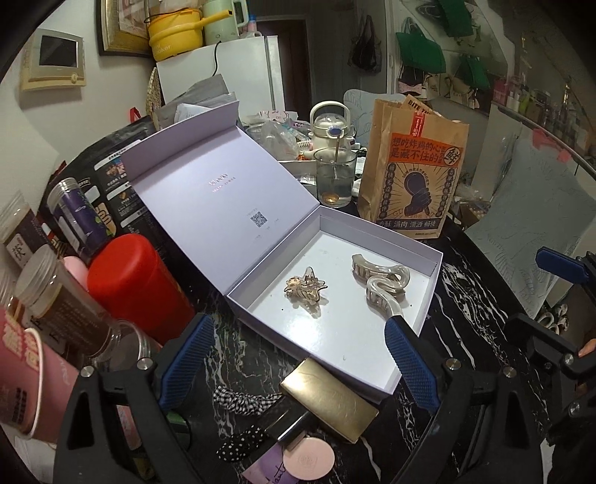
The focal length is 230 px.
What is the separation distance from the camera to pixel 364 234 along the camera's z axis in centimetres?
36.7

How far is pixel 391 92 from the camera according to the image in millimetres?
1441

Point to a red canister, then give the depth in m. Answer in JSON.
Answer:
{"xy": [138, 283], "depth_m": 0.194}

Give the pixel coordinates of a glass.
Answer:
[335, 179]

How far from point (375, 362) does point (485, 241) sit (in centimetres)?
77.8

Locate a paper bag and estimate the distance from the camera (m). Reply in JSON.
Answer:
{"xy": [414, 175], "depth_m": 0.305}

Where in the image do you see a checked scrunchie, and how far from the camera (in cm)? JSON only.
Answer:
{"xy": [242, 402], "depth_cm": 20.2}

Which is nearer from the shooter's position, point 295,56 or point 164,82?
point 164,82

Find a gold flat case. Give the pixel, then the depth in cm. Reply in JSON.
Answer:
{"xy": [332, 402], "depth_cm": 18.8}

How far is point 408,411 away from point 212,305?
313 mm

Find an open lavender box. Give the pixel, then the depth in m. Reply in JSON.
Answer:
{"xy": [376, 227], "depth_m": 0.345}

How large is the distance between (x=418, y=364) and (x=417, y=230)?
1.174 feet

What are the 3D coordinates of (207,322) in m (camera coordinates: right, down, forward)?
(-0.045, 0.036, 0.105)

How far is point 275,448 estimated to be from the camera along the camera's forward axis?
0.579ft

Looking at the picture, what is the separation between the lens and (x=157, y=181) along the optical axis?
27.6 centimetres

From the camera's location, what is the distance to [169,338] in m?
0.248

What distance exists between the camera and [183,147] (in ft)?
1.011

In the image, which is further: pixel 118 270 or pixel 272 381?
pixel 272 381

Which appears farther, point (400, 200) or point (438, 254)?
point (400, 200)

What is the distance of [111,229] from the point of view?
0.255 m

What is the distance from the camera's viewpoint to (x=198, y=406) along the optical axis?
221mm

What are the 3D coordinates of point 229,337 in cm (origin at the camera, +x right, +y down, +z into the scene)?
(-9.4, 11.8, 29.2)

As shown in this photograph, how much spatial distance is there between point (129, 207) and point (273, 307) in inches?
10.53
